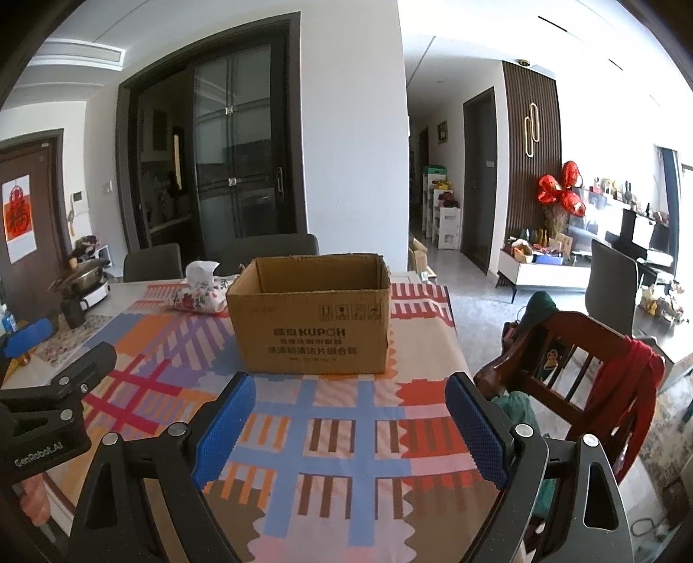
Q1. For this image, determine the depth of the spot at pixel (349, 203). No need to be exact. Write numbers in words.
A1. one hundred forty-six centimetres

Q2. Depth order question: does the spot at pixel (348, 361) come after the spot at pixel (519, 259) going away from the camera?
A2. no

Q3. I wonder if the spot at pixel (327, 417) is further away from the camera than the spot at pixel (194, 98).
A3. no

